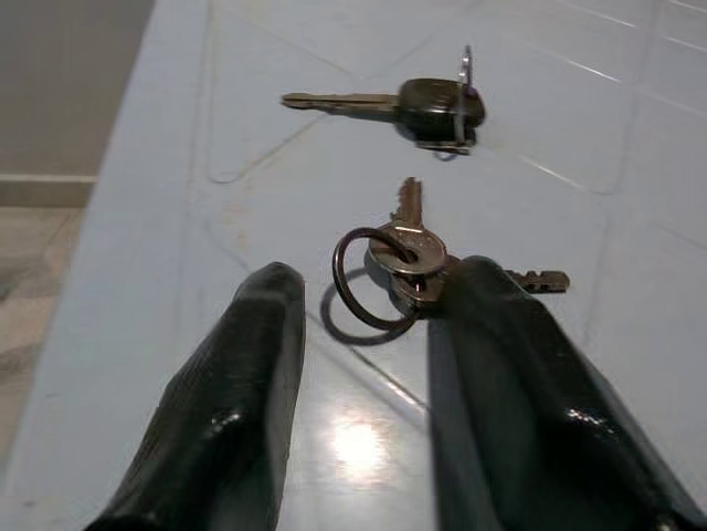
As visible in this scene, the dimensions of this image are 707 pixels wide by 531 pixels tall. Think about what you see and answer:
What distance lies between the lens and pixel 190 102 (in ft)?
0.52

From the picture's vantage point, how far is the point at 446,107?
14.6 cm

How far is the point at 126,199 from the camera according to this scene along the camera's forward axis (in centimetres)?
12.6

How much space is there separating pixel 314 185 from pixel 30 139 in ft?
3.51

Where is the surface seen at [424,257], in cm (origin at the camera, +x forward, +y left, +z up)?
(12.3, -2.0, 0.0)

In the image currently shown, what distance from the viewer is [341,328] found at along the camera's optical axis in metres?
0.11

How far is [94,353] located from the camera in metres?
0.10

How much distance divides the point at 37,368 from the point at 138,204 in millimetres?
50

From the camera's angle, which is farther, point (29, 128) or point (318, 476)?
point (29, 128)

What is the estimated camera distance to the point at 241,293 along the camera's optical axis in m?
0.09

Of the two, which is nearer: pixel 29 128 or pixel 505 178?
pixel 505 178

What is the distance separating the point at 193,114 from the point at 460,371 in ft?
0.40

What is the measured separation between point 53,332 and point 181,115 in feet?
0.28

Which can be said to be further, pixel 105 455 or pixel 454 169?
pixel 454 169

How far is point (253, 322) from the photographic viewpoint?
3.07 inches

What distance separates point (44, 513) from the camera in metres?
0.08

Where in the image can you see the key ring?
(382, 272)

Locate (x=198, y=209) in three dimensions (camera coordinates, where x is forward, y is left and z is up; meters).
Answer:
(0.126, 0.043, 0.014)
